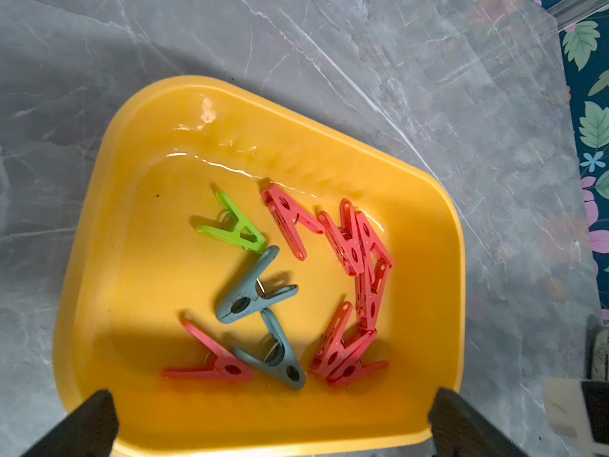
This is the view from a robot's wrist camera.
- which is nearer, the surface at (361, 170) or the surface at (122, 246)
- The surface at (122, 246).
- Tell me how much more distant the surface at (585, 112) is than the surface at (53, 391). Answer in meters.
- 0.437 metres.
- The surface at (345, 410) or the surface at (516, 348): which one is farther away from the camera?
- The surface at (516, 348).
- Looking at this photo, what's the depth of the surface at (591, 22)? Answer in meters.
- 0.586 metres.
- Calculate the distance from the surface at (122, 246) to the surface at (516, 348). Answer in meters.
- 0.428 metres.
